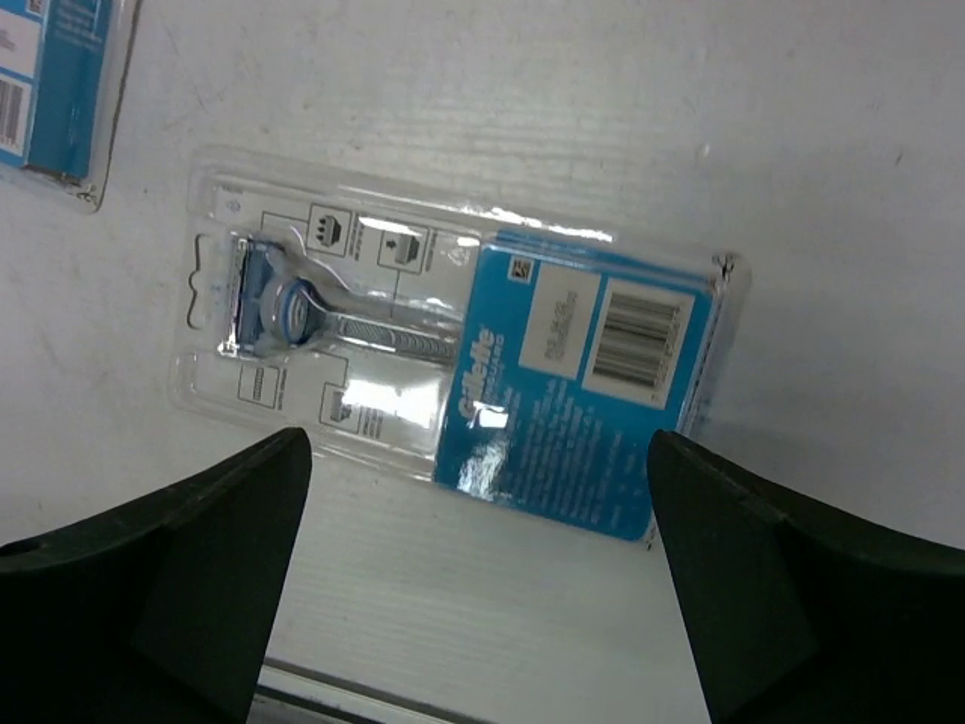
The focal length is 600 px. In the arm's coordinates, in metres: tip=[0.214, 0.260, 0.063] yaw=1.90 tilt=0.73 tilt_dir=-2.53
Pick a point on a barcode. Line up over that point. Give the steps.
Barcode: at (641, 332)
Where the gripper would land: (496, 403)
Offset right in the image ≈ 0.043 m
Offset up in the image ≈ 0.022 m
Image right, in the arm's axes = (cos(yaw), sin(yaw)) = (cos(1.90), sin(1.90)) = (-0.323, 0.946)
Image up, in the arm's axes = (-sin(yaw), cos(yaw)) = (-0.946, -0.323)
Move = offset right · image right + offset up · image up = 0.043 · (-0.323, 0.946) + 0.022 · (-0.946, -0.323) = (-0.035, 0.034) m
Target = tip + move = (0.214, 0.260) + (-0.035, 0.034) = (0.179, 0.294) m
Distance to move = √((-0.035)² + 0.034²) = 0.049 m
Lined up to begin with (within 0.02 m)? 0.049 ≥ 0.02, so no
